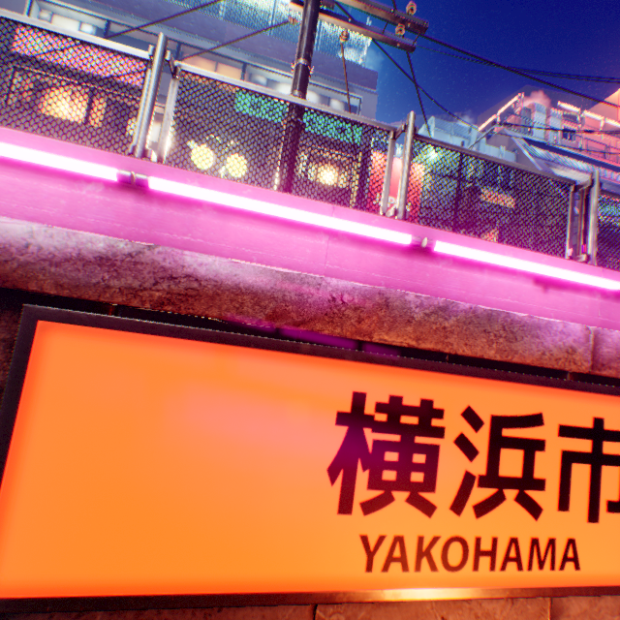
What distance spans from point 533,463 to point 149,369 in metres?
2.93

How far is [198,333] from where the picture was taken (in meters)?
1.98

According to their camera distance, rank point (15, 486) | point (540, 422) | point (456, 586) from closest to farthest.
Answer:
point (15, 486)
point (456, 586)
point (540, 422)

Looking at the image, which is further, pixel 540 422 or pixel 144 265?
pixel 540 422

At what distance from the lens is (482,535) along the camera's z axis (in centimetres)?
231

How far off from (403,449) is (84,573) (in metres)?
2.07

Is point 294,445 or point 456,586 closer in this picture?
point 294,445

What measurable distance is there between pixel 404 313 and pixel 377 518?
4.73ft

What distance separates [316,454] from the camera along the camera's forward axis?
6.86ft

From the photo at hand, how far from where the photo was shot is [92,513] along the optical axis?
1.80 m

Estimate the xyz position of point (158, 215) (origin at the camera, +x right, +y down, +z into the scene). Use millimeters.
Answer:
(-1183, -737, 2418)

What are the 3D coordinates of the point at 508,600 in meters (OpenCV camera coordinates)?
(1.59, 2.32, 2.48)

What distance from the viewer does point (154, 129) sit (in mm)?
13148

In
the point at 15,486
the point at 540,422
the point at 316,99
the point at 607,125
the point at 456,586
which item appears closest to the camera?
the point at 15,486

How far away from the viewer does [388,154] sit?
343 cm

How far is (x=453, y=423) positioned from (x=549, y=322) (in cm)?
115

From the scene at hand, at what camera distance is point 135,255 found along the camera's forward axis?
1882 mm

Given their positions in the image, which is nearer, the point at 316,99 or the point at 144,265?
the point at 144,265

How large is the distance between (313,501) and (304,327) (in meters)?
1.16

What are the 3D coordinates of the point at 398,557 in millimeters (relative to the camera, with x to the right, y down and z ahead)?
(620, 1731, 2168)

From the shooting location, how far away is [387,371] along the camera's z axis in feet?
7.33

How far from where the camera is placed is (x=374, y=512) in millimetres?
2150

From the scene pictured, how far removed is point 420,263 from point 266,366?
1746mm
